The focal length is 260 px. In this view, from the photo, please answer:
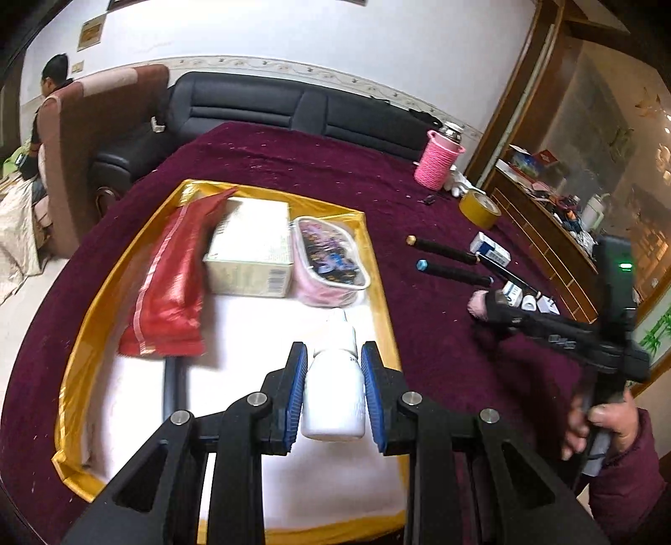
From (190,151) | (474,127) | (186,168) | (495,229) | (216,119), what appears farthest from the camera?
(474,127)

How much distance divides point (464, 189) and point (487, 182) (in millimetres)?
1032

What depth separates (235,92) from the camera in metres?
1.07

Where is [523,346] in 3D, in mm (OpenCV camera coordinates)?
(274, 94, 296)

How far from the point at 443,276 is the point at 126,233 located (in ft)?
1.34

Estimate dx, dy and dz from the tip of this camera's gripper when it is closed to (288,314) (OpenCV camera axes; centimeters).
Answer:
(-4.1, -0.6, 9.3)

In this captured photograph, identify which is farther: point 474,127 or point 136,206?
point 474,127

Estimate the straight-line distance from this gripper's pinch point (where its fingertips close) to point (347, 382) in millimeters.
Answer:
34

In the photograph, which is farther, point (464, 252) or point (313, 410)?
point (464, 252)

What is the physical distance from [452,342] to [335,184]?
330 millimetres

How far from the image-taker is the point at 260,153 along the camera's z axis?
457 millimetres

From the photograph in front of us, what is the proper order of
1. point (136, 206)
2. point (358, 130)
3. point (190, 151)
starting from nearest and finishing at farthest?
1. point (136, 206)
2. point (190, 151)
3. point (358, 130)

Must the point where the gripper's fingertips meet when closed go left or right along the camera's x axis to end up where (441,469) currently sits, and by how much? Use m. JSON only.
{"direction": "right", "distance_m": 0.026}

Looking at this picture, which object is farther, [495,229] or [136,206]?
[495,229]

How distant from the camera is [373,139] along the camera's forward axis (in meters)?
1.37

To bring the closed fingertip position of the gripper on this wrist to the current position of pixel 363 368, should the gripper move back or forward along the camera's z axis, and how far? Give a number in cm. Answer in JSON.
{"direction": "back", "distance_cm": 2.4}

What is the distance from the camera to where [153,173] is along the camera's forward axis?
0.31 meters

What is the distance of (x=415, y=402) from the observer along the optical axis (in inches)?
2.93

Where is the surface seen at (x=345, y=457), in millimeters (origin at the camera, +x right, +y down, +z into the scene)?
(7, 121, 150)

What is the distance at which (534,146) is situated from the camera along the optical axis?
1.09 meters

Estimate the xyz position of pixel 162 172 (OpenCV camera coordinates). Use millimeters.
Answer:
(-275, -174, 316)

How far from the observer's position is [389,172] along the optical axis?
1.901ft

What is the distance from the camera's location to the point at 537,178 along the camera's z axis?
1.06 metres

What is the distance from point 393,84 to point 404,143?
1.478 feet

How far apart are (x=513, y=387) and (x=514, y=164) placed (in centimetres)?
138.5

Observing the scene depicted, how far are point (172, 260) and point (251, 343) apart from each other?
89mm

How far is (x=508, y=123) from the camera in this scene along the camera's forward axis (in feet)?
3.94
